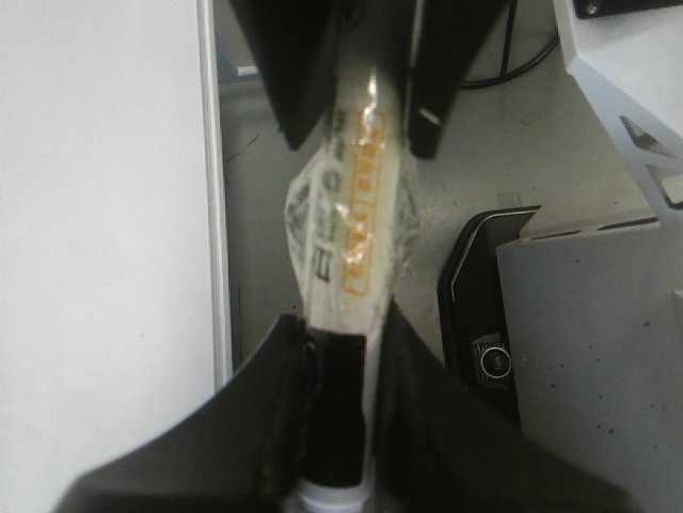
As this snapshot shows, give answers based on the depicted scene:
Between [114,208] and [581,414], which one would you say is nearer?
[114,208]

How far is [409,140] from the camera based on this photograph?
0.320 feet

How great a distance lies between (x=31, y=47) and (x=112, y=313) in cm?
17.9

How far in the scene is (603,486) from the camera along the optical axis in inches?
2.50

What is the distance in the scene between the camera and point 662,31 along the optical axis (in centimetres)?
36.3

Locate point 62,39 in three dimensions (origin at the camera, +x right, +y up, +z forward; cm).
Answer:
(-19.0, 13.1, 35.8)

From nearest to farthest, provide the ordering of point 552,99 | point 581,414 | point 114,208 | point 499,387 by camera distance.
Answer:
point 114,208 < point 581,414 < point 499,387 < point 552,99

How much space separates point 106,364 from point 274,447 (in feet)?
1.016

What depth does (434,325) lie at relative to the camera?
1048mm

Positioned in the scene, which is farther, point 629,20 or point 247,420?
point 629,20

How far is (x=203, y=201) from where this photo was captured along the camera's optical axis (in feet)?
1.419

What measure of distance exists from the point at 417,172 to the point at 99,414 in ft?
2.879

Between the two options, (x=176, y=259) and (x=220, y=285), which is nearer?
(x=176, y=259)

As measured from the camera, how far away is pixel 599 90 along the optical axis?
1.265 feet

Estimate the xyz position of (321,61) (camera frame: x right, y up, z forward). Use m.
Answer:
(-0.004, 0.031, 0.096)

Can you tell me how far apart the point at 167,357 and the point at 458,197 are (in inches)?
32.39

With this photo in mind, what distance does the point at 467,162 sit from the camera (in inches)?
43.71

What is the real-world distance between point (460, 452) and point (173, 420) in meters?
0.350

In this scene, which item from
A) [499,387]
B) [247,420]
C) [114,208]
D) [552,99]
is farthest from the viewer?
[552,99]

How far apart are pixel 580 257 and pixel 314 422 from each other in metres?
0.620

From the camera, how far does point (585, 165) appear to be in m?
1.091

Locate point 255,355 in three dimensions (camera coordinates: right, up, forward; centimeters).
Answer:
(-1.6, -2.2, 9.5)

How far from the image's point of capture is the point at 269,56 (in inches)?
3.50
